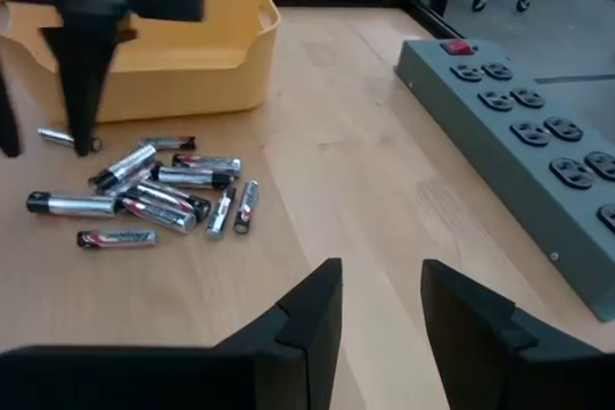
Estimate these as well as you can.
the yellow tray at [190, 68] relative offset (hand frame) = Left by 133 mm, then up by 57 mm, then forward by 205 mm
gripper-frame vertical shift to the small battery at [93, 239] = Down by 38 mm
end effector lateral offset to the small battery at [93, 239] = Left by 161 mm
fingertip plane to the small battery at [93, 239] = 99 mm
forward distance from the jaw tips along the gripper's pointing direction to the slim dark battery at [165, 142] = 187 mm
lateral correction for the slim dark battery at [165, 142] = Left by 152 mm
